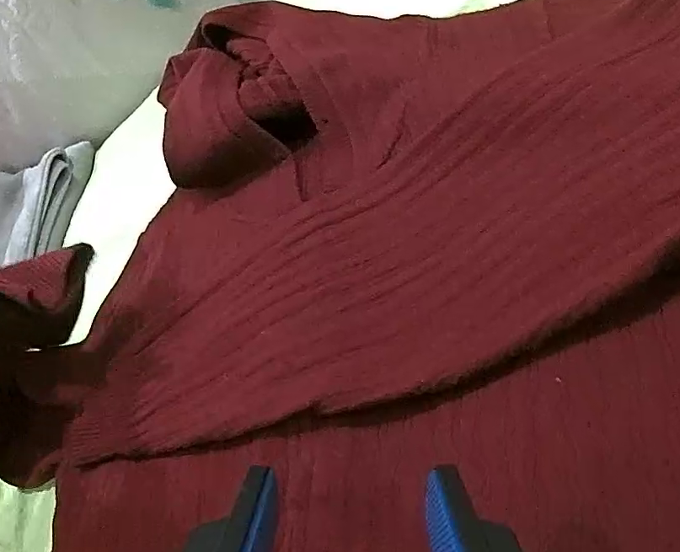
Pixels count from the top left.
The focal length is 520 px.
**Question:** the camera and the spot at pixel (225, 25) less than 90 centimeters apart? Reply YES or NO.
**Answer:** YES

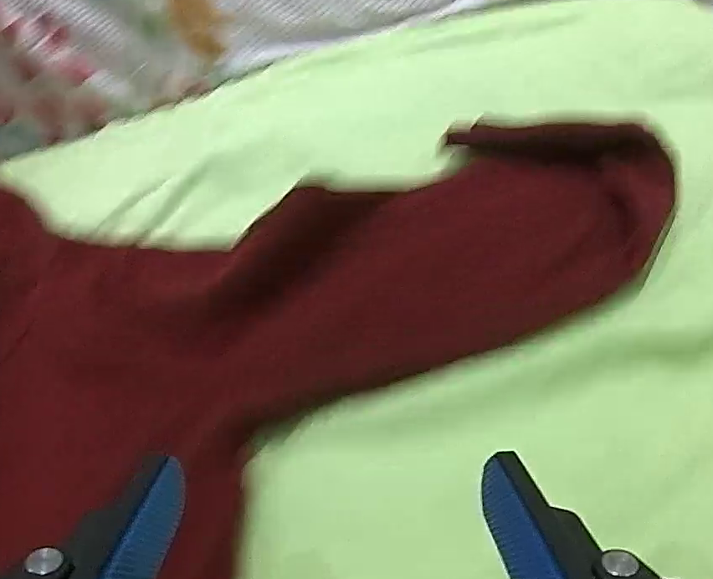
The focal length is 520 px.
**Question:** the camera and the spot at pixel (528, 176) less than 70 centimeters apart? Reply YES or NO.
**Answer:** YES

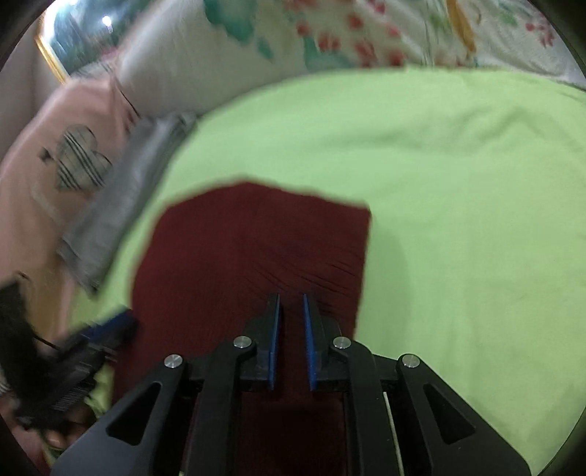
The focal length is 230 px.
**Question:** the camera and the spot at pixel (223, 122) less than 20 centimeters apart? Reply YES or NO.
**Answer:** NO

